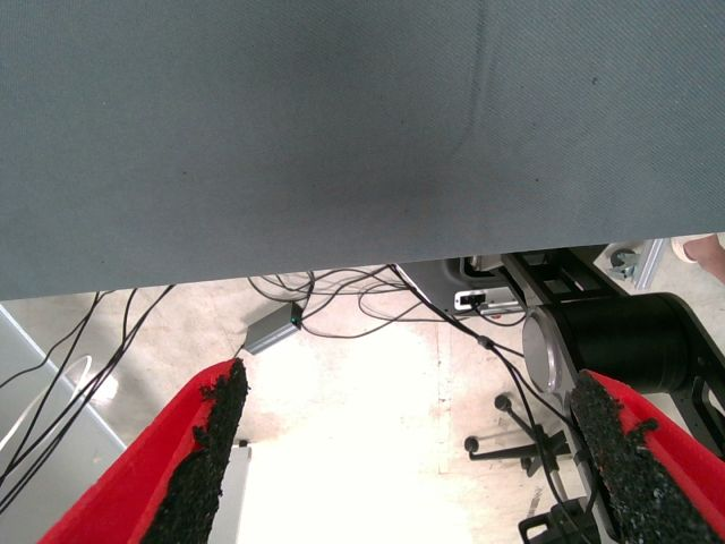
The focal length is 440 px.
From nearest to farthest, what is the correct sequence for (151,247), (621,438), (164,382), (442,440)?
(621,438), (151,247), (164,382), (442,440)

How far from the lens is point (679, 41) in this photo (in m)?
0.166

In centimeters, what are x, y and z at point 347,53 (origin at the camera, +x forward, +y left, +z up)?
(16.3, 0.9, 8.3)

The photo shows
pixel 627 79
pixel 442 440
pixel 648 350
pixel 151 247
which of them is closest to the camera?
pixel 627 79

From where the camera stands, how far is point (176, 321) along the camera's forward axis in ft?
4.861

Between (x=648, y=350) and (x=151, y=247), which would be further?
(x=648, y=350)

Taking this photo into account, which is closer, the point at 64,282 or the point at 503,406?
the point at 64,282

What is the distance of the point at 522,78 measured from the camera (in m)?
0.172

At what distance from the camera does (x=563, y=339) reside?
1.625 ft

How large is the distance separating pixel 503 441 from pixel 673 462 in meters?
2.210

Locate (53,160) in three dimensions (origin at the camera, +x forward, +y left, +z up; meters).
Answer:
(0.183, 0.133, 0.049)

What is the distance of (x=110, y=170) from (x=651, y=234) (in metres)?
0.259

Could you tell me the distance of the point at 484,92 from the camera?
17.4cm

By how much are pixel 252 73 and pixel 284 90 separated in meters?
0.013

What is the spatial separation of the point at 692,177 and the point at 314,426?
1881 mm

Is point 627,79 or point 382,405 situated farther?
point 382,405

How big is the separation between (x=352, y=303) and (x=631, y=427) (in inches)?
53.96

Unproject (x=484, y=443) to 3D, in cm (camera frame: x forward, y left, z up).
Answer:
(206.3, -53.6, -78.7)

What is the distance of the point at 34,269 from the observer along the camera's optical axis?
0.714 ft

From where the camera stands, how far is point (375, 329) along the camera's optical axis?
1529 millimetres

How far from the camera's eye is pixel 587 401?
0.091 m

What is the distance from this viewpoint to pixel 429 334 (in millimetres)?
1561

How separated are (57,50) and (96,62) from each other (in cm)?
1.3
